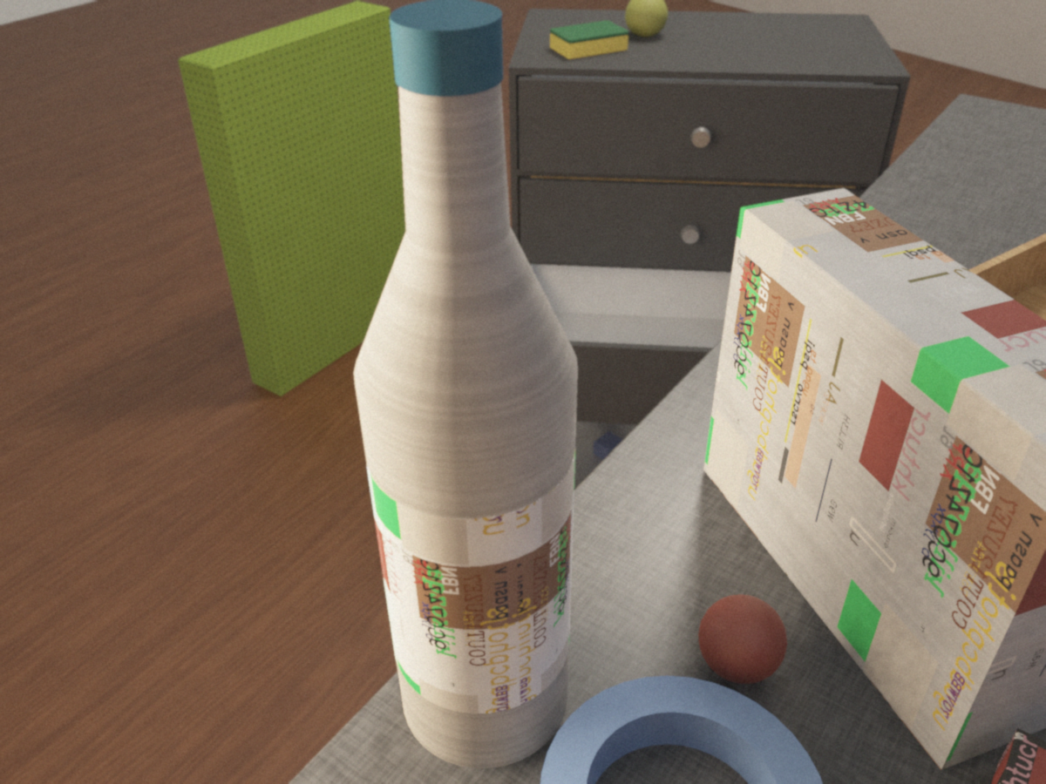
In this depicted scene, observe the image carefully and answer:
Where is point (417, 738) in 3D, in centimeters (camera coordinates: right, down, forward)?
(-4.6, 15.3, 40.9)

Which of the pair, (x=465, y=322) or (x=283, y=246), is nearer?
(x=465, y=322)

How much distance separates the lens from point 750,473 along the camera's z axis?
0.50m

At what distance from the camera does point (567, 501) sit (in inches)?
13.19

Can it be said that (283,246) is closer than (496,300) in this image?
No

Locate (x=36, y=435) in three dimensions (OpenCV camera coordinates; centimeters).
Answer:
(-99.1, 8.8, 189.0)

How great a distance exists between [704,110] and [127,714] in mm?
1213

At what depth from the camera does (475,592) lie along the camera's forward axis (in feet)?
1.09

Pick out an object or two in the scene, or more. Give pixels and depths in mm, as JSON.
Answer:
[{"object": "bottle", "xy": [468, 416], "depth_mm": 286}]

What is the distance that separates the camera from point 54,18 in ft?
14.23

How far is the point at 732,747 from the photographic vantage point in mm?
392

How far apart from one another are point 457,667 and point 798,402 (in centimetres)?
20.2

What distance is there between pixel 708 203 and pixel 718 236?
59mm

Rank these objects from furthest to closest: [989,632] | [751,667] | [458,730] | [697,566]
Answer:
[697,566] → [751,667] → [458,730] → [989,632]

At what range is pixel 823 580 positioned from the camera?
45.1 centimetres

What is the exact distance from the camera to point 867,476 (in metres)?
0.40

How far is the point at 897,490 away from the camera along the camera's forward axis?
1.254 ft

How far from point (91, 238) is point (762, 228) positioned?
8.308ft
